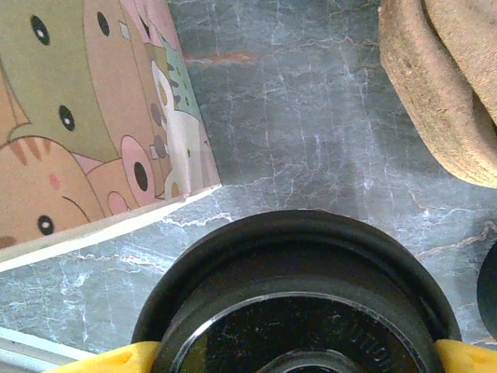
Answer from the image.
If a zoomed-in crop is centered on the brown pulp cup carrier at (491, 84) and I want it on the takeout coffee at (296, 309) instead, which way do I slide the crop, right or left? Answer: left
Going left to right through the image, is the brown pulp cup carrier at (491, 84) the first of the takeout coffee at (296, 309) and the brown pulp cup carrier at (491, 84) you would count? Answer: no
